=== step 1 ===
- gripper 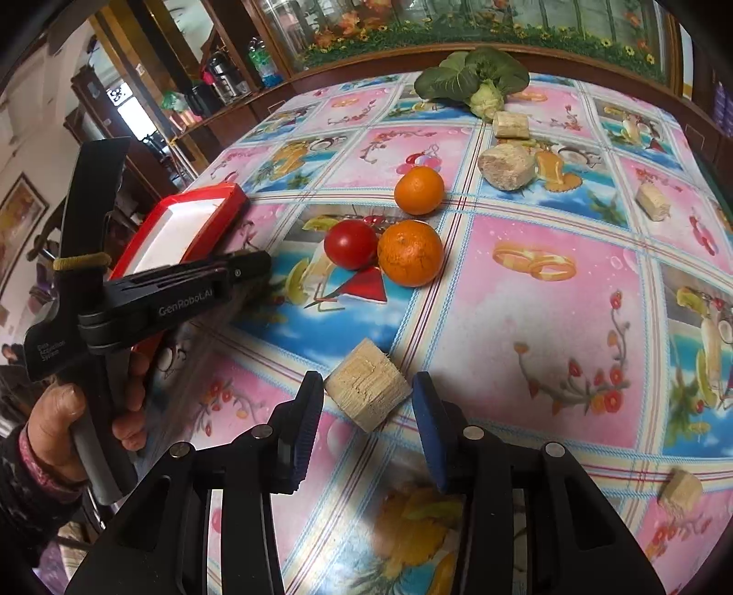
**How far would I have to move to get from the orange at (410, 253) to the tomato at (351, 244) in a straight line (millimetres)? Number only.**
40

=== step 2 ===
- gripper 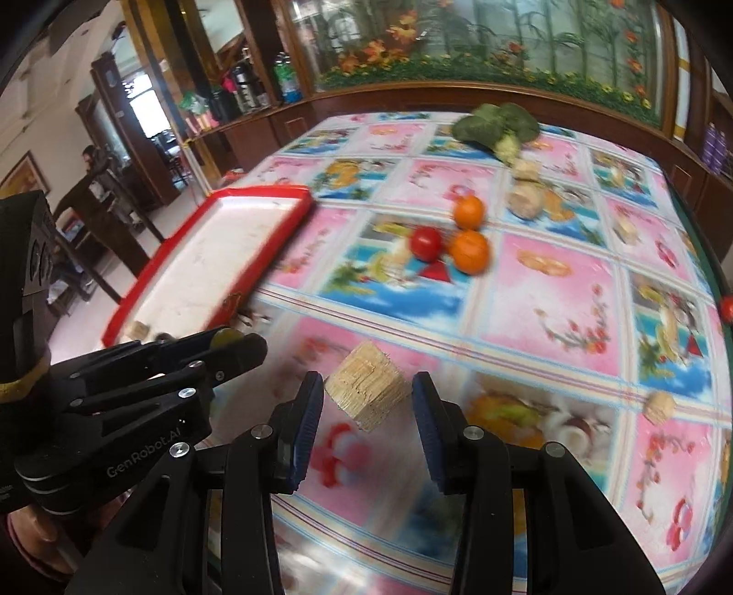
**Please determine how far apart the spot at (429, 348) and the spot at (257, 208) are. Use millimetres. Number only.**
313

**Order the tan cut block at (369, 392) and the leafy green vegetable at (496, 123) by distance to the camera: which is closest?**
tan cut block

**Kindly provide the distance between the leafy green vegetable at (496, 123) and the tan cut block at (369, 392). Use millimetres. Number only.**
395

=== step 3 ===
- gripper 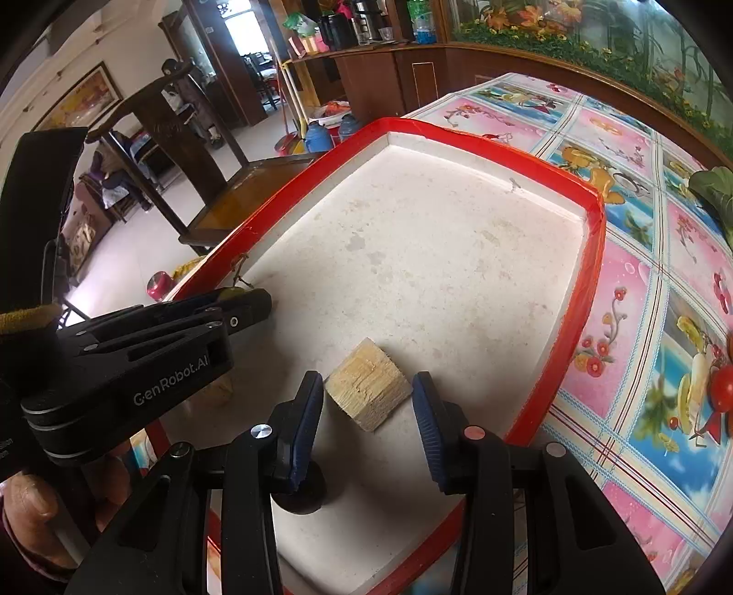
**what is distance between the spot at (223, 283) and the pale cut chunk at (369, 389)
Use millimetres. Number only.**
134

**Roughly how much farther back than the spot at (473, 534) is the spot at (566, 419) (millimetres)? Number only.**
62

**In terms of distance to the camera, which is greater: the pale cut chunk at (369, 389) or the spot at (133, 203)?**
spot at (133, 203)

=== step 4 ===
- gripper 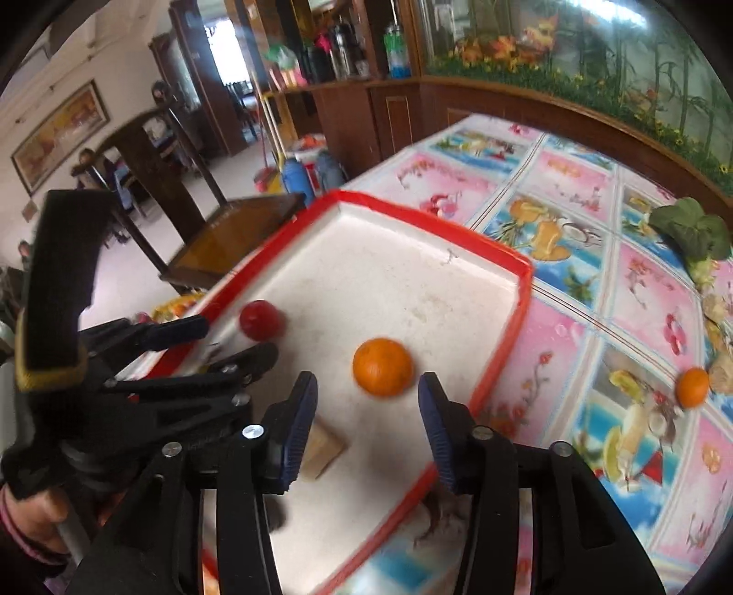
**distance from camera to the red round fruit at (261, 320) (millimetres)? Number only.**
190

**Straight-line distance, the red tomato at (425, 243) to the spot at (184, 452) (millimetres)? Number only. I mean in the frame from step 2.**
217

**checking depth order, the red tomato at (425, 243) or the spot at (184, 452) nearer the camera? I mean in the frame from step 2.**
spot at (184, 452)

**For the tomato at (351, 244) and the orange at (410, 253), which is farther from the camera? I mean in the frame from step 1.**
tomato

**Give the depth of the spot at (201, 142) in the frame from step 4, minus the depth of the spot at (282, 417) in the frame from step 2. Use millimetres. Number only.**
2725

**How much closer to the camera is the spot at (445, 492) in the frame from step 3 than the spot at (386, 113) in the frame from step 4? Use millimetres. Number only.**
1050

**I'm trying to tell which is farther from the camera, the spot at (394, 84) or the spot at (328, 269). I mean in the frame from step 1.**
spot at (394, 84)

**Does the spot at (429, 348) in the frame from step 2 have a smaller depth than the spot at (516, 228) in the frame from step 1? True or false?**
false

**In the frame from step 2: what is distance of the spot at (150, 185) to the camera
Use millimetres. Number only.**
2567

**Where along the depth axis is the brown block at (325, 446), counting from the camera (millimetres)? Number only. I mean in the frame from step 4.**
145

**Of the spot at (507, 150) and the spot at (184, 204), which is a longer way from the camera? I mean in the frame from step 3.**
spot at (184, 204)

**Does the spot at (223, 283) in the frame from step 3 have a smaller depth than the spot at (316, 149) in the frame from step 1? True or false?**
true

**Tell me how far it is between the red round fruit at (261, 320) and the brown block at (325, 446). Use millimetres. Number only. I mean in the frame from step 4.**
97

